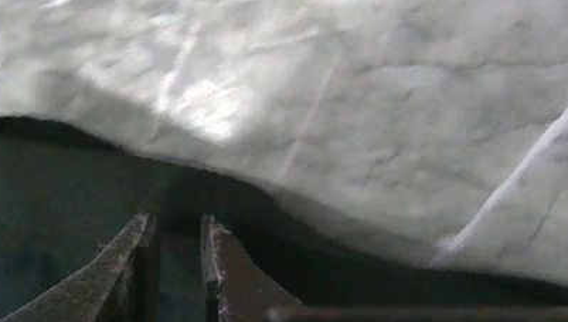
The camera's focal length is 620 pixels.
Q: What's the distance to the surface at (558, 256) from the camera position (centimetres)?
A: 13.3
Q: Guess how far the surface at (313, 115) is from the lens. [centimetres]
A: 13.9
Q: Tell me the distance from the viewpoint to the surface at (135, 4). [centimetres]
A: 14.4
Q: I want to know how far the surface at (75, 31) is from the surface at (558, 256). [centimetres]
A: 12.3
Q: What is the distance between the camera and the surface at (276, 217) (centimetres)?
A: 15.2
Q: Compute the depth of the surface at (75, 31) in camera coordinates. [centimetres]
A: 15.3
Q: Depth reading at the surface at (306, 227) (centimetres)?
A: 15.1
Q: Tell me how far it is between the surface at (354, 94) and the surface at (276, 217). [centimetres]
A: 3.7
